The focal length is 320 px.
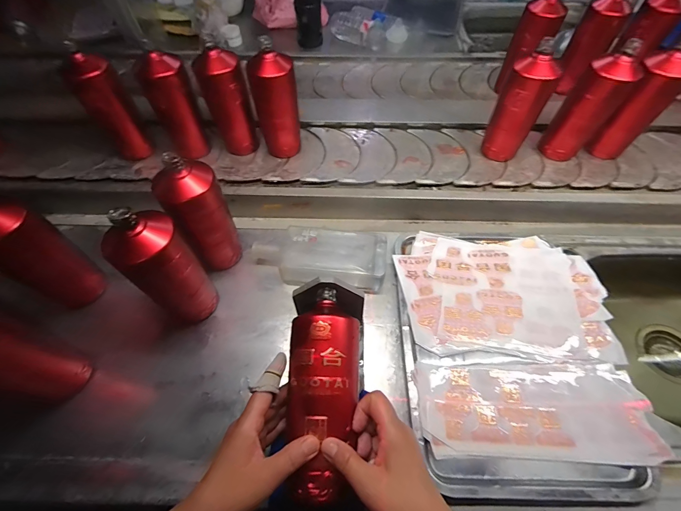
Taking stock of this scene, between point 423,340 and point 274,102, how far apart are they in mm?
486

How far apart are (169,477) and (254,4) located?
1244mm

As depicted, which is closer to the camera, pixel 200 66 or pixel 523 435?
pixel 523 435

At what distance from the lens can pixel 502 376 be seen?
447 millimetres

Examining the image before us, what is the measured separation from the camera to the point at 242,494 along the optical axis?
0.903 ft

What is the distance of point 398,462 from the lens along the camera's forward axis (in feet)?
0.928

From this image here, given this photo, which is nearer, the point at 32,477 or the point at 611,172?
the point at 32,477

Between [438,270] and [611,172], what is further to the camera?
[611,172]

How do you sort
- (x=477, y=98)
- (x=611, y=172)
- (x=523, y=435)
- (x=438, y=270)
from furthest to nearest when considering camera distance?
(x=477, y=98) > (x=611, y=172) > (x=438, y=270) > (x=523, y=435)

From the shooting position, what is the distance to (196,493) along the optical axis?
0.280 meters

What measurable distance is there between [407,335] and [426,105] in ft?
1.944

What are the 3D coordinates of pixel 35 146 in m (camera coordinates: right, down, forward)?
(-0.654, -0.234, 0.679)

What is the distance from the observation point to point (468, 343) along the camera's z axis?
1.549ft

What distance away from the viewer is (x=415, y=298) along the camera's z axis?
0.508 metres

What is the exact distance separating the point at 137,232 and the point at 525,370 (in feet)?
1.743

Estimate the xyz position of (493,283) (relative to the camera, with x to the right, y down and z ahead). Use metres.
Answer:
(0.255, 0.046, 0.525)

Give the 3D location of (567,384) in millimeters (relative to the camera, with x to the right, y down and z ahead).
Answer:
(312, 178, 434)

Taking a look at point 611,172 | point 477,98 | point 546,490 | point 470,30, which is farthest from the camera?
point 470,30

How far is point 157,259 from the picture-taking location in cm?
35.4

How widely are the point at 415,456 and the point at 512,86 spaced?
598 millimetres

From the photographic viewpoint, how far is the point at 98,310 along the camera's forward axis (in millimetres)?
482

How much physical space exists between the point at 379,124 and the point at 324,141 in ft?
0.462

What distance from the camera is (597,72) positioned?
54.0 centimetres
